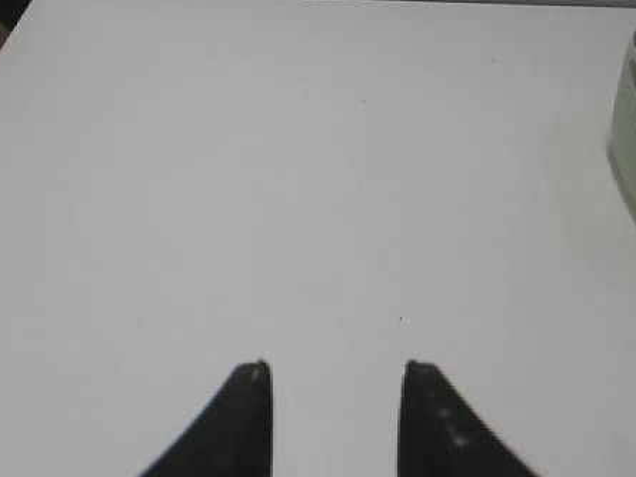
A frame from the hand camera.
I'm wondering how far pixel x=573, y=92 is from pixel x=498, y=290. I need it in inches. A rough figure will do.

9 in

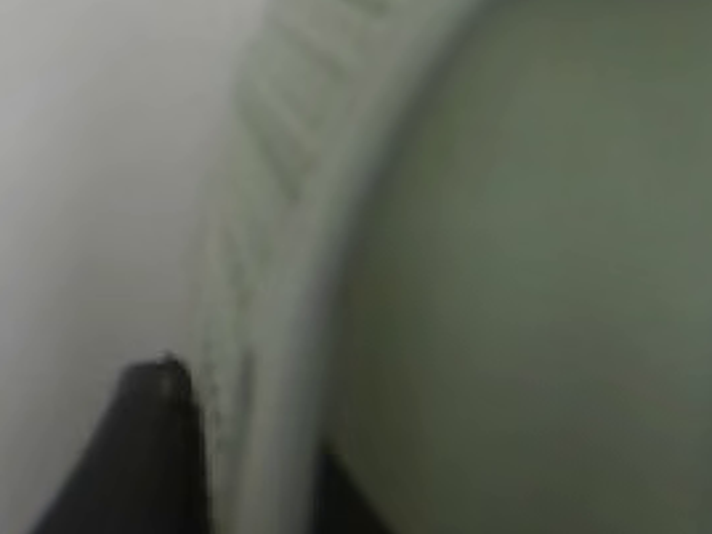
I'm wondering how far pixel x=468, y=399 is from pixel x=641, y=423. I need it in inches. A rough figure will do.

1 in

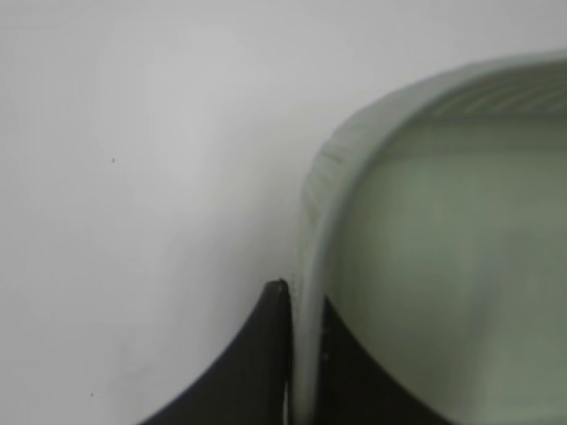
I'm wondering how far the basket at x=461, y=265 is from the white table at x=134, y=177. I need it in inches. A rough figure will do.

7 in

